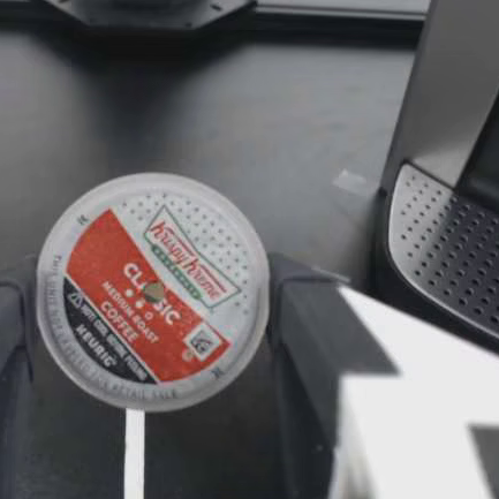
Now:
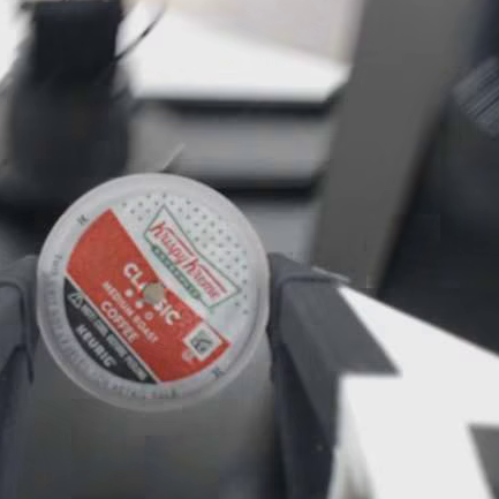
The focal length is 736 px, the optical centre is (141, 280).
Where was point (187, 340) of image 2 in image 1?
moved
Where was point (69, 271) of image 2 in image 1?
moved
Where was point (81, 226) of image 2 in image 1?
moved
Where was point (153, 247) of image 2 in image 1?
moved
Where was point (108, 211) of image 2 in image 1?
moved
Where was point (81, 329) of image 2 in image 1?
moved
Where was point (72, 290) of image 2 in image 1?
moved
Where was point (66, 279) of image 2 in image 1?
moved
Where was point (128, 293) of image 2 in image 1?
moved
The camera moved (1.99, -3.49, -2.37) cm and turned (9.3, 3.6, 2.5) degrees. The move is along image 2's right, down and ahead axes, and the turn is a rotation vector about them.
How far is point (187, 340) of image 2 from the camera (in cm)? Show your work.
Same point in image 1: it moved, so can't triangulate
Estimated depth ~ 12.0 cm
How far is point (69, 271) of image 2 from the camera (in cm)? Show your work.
Same point in image 1: it moved, so can't triangulate
Estimated depth ~ 12.3 cm
